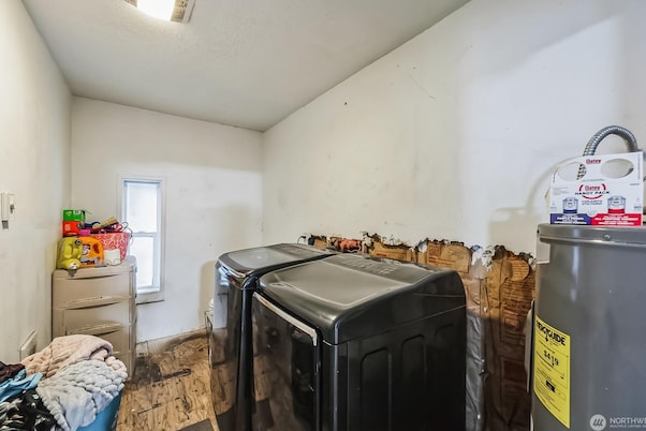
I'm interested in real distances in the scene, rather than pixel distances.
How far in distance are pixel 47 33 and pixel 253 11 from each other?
1.29 meters

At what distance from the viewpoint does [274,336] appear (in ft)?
3.40

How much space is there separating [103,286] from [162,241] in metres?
0.86

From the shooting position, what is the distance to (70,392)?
109 centimetres

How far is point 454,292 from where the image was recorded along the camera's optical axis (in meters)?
1.06

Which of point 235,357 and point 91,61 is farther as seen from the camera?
point 91,61

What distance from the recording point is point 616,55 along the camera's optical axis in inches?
36.7

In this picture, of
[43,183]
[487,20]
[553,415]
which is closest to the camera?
[553,415]

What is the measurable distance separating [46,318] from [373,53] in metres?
2.80

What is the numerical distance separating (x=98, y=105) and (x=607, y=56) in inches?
142

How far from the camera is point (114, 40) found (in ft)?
5.64

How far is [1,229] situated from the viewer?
121 cm

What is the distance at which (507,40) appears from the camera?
1.21m

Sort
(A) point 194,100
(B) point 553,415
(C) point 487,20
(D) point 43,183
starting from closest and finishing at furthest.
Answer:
(B) point 553,415, (C) point 487,20, (D) point 43,183, (A) point 194,100

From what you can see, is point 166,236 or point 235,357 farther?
point 166,236

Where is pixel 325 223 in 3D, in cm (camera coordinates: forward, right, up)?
(239, 3, -7)

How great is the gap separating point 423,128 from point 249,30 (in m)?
1.12

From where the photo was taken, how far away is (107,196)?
2755 mm

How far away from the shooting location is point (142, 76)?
2.18 meters

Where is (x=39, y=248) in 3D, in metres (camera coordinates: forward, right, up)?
(1.72, -1.70, -0.20)

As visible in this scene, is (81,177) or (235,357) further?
(81,177)

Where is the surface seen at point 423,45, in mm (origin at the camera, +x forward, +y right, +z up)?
(1553, 559, 945)

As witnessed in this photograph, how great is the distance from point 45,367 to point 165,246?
179 cm
